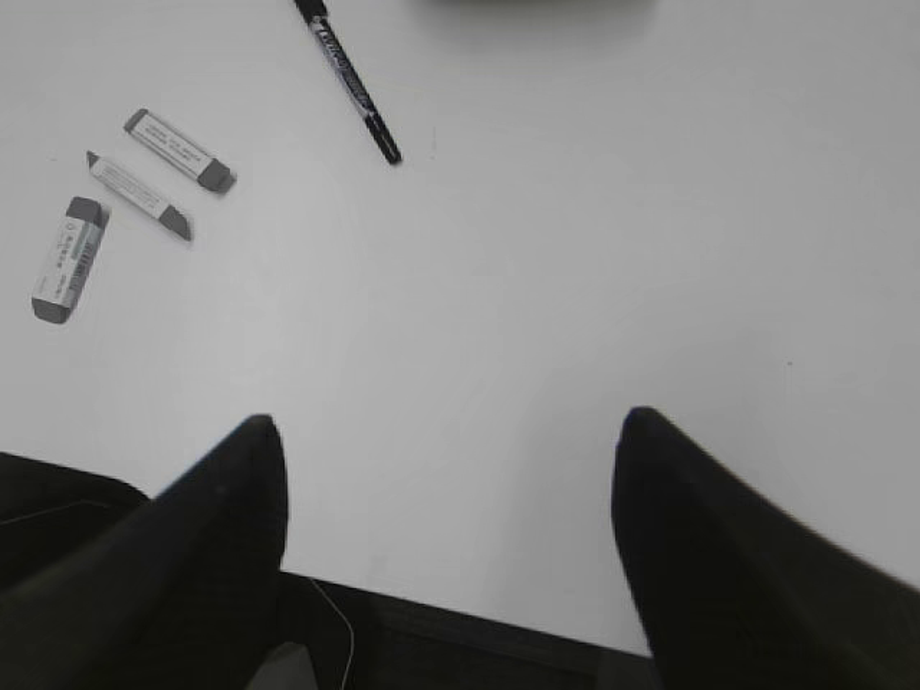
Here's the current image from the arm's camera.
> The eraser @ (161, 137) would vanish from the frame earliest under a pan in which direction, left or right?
right
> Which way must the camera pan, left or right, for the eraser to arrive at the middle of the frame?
left
